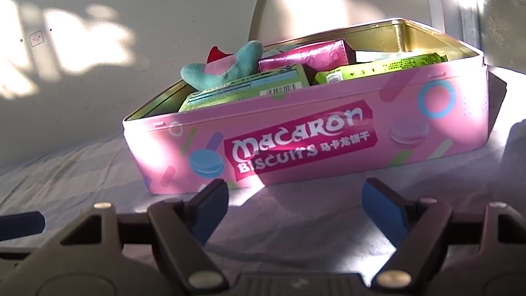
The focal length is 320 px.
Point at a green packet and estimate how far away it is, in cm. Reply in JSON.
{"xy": [283, 80], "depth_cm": 28.8}
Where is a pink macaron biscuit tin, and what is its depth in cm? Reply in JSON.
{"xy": [404, 116], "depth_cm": 21.3}
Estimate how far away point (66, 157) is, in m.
0.401
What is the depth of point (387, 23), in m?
0.470
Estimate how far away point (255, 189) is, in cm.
23.9
